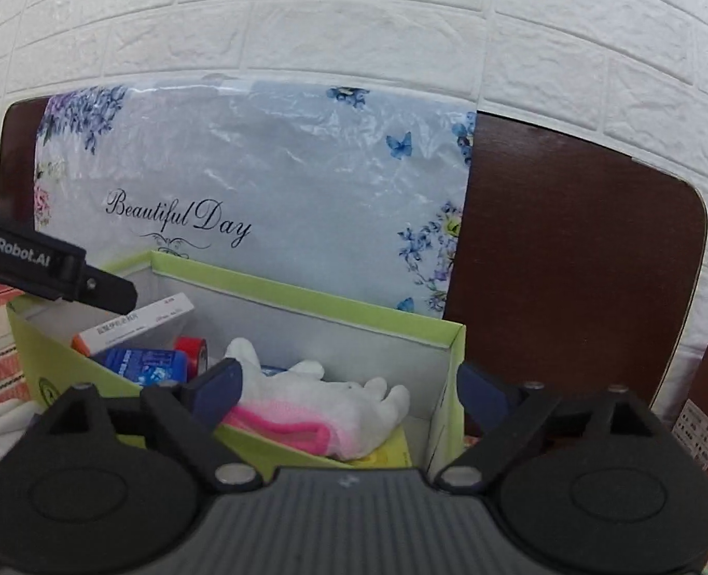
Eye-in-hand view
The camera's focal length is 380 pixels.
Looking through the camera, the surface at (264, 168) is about 277 millimetres away.
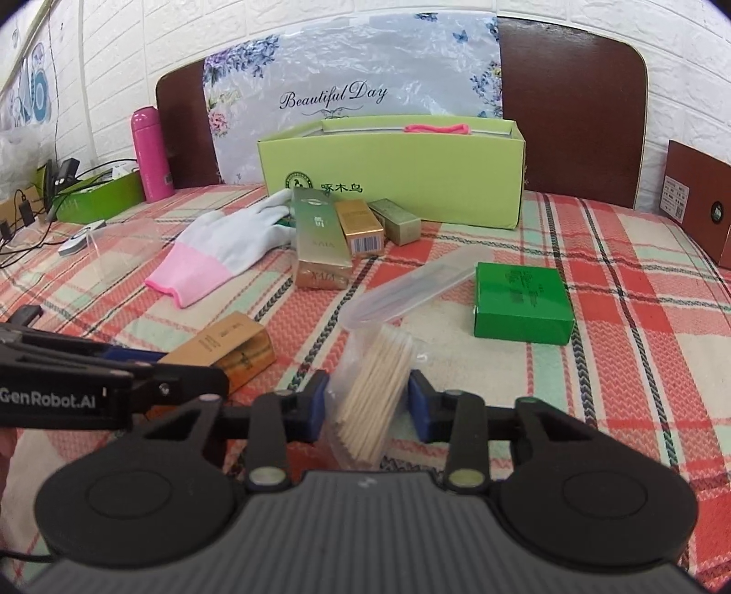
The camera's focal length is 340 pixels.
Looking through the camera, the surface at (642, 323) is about 182 millimetres away.
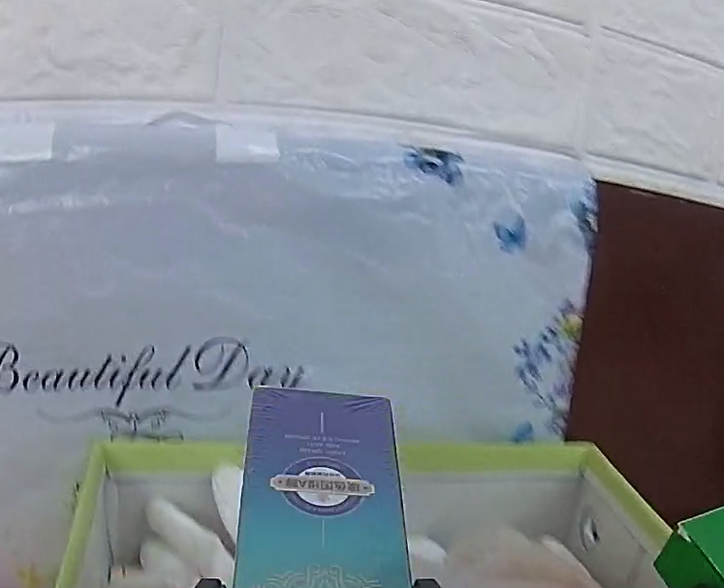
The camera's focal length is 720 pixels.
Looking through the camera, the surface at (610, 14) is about 383 millimetres away.
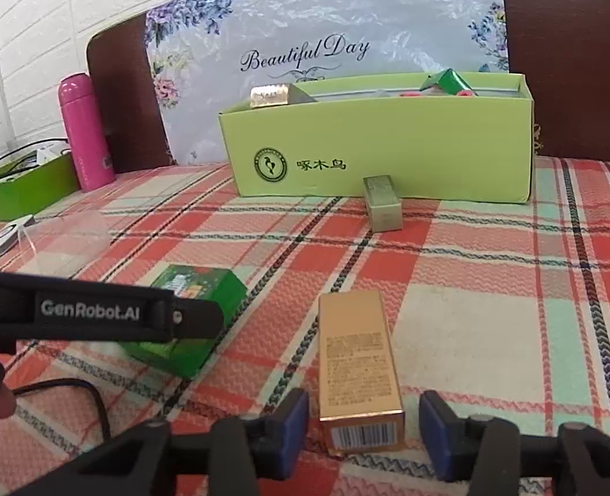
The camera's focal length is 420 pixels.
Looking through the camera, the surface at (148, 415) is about 187 millimetres away.
